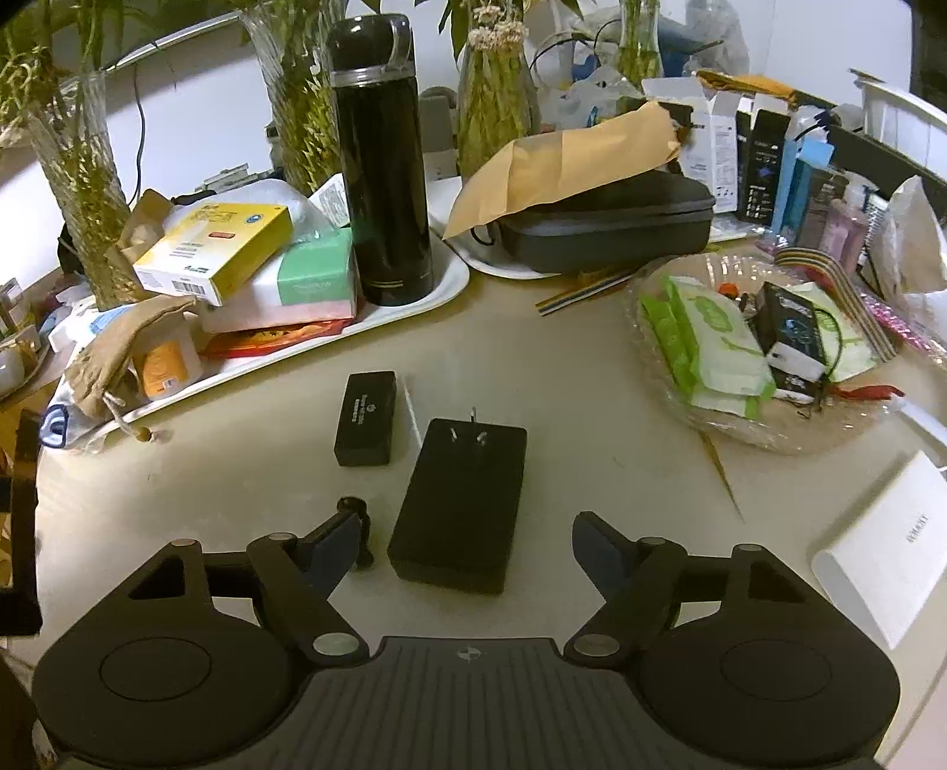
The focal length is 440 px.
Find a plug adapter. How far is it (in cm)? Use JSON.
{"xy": [462, 498], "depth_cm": 21.0}
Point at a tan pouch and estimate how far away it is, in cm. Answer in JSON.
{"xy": [107, 356], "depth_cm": 24.3}
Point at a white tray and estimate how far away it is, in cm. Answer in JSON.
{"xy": [450, 279], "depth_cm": 37.9}
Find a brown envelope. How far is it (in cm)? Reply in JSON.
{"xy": [582, 166], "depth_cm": 29.8}
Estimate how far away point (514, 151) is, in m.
0.330
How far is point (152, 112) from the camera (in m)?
0.582
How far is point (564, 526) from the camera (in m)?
0.225
